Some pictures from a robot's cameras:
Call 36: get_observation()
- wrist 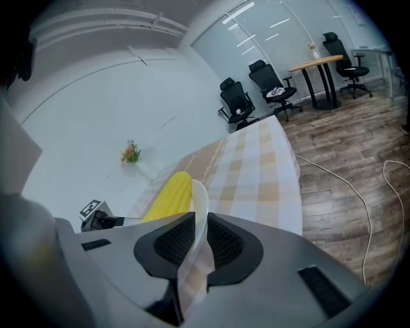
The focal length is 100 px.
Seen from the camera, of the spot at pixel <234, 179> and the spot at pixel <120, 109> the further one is the spot at pixel <120, 109>.
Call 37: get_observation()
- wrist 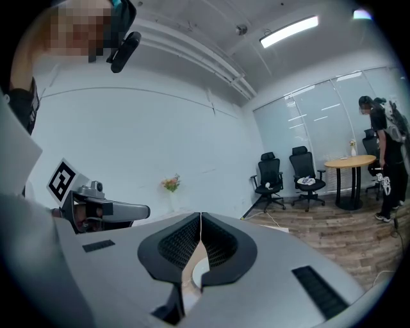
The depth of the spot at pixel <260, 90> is 2007 mm.
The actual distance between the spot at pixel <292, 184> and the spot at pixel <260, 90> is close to 2508 mm.
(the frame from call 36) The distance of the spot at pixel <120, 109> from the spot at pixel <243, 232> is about 1184 mm.
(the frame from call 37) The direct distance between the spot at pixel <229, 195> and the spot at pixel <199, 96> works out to 1734 mm.
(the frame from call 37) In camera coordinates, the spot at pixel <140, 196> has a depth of 748 mm.
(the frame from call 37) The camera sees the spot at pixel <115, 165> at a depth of 659 mm.
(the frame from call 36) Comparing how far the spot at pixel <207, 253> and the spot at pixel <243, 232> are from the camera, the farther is the spot at pixel <207, 253>.
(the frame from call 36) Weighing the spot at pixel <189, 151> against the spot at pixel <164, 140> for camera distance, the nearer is the spot at pixel <164, 140>.
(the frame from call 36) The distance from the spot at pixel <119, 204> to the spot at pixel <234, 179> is 863 mm.
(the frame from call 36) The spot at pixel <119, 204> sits 582 mm from the camera.
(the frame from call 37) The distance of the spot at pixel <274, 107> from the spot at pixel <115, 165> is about 3104 mm.
